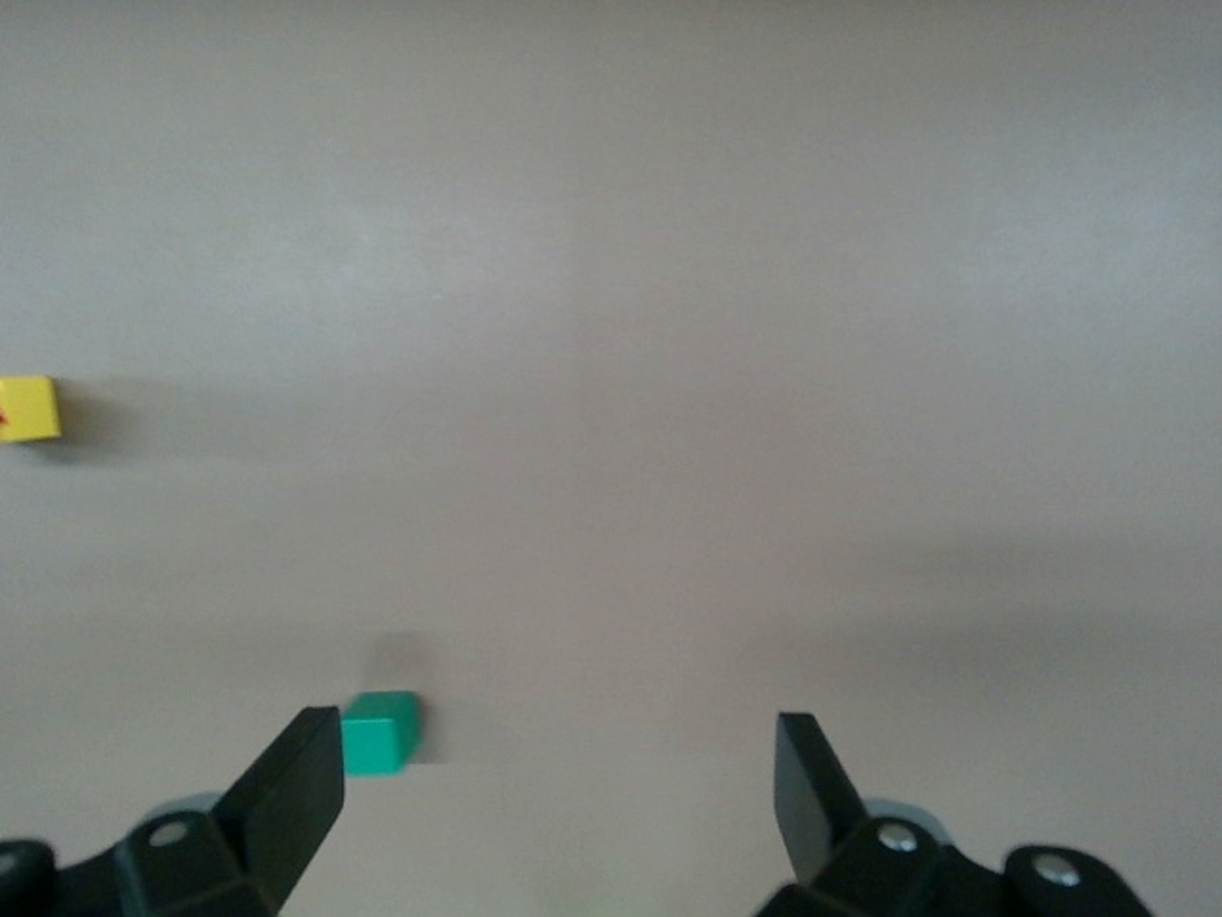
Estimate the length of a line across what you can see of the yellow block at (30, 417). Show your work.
True size ≈ 5.2 cm
Edge pixels: (30, 377), (30, 440)
Size in the image = 440 − 377 = 63 px
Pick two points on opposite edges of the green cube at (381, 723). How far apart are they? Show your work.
True size ≈ 6.5 cm
Edge pixels: (381, 692), (381, 774)
Size in the image = 774 − 692 = 82 px
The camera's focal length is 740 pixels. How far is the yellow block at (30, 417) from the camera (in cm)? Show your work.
Distance = focal length × true size / size in the image = 740 × 5.2 / 63 = 61.1 cm
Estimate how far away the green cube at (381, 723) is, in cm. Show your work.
Distance = focal length × true size / size in the image = 740 × 6.5 / 82 = 58.7 cm
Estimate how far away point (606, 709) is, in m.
0.62
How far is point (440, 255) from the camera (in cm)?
57.4
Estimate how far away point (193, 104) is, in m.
0.57
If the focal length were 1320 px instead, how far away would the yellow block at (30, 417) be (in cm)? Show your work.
Distance = focal length × true size / size in the image = 1320 × 5.2 / 63 = 109.0 cm
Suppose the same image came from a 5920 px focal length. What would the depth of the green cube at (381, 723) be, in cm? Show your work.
Distance = focal length × true size / size in the image = 5920 × 6.5 / 82 = 469.3 cm
